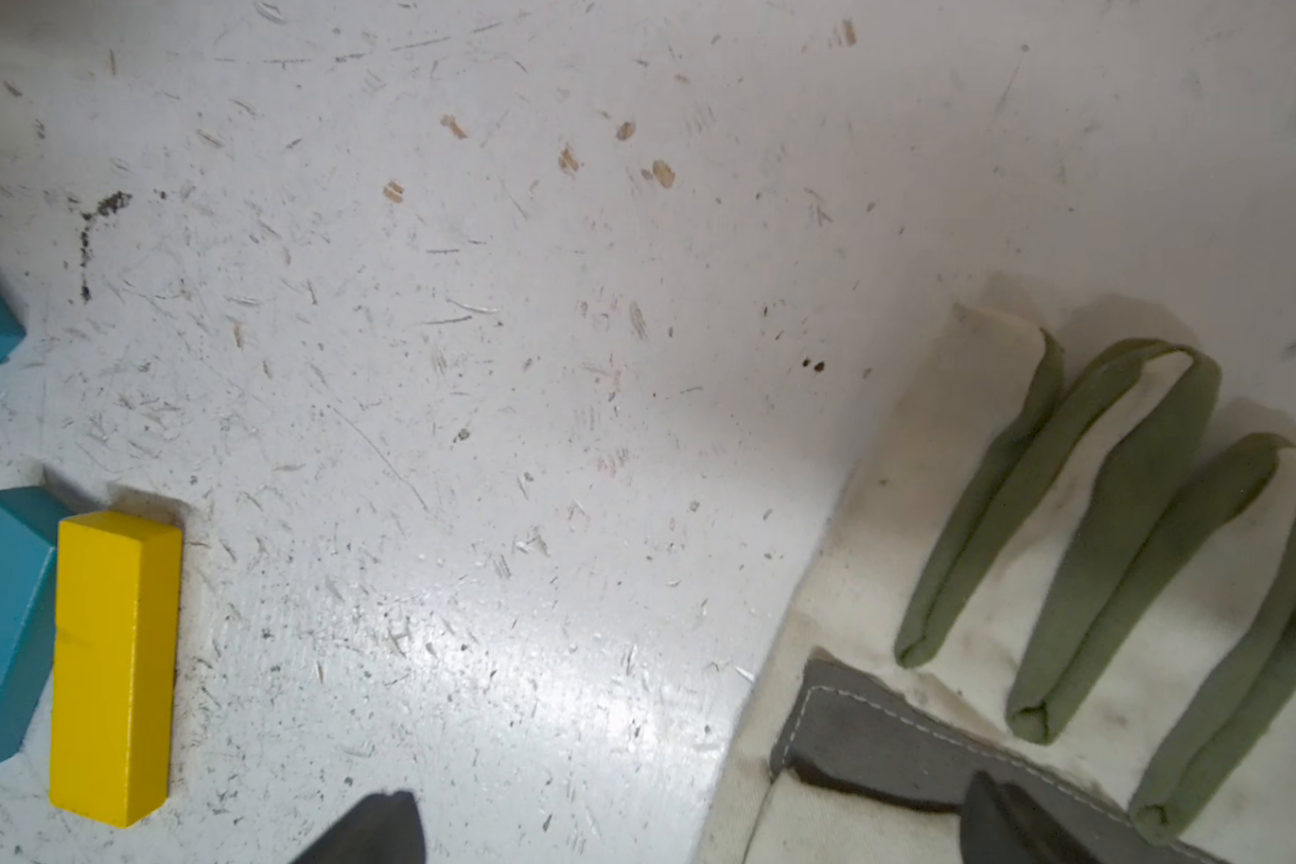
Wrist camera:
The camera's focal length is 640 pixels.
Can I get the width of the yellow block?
1.4in.
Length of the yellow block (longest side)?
3.6in.
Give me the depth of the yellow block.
7.4in.
